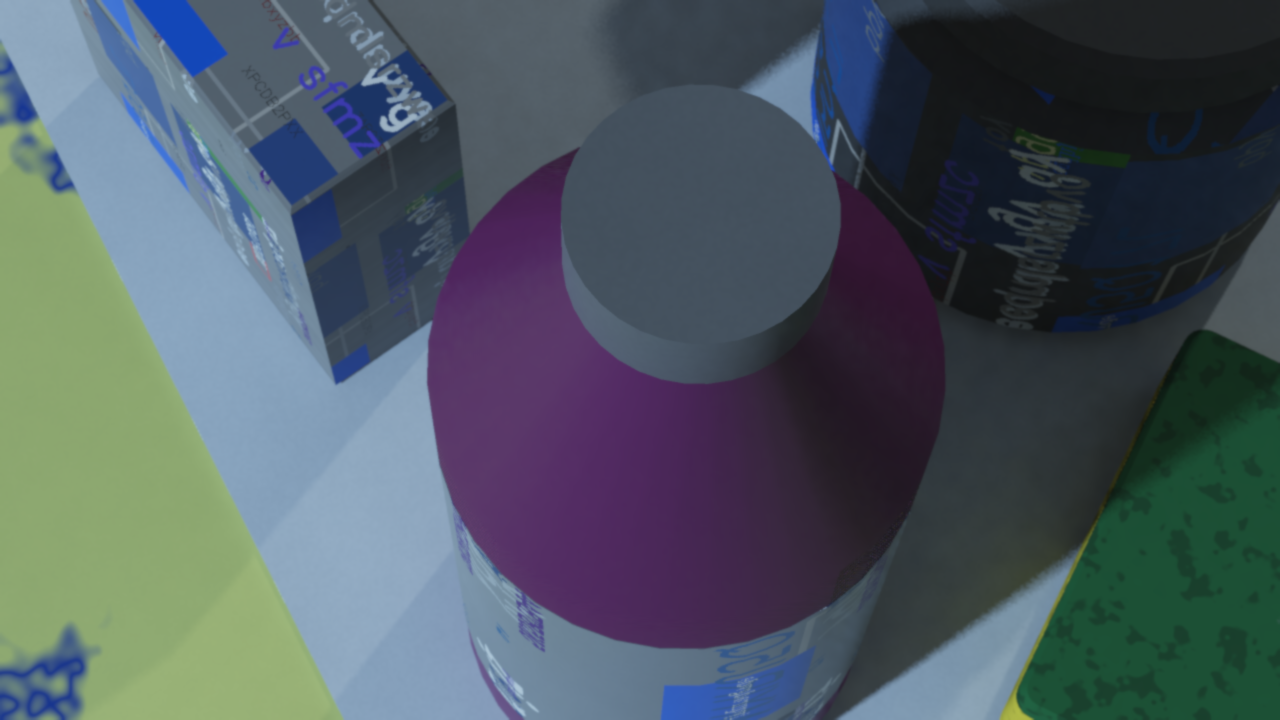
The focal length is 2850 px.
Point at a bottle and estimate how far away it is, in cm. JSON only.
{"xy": [680, 418], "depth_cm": 32.1}
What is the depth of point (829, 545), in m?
0.340
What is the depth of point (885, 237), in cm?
35.1
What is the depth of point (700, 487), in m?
0.328
